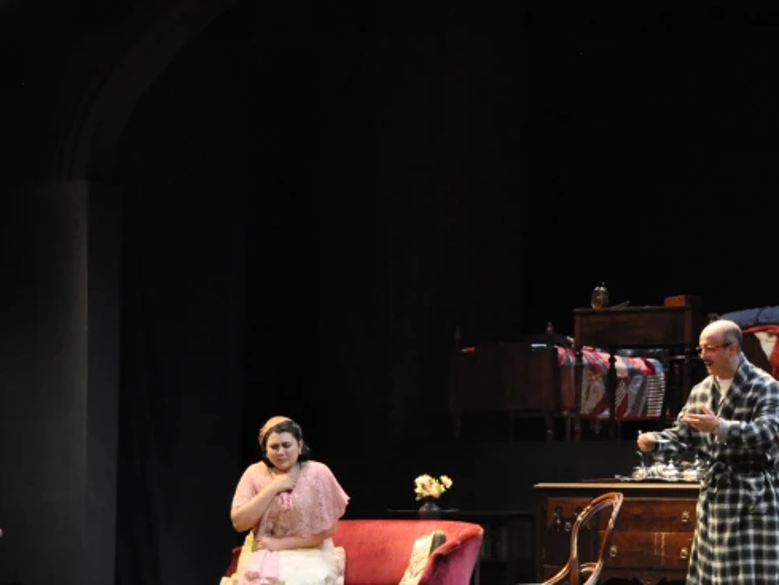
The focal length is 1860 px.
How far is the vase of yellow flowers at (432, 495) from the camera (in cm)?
968.8
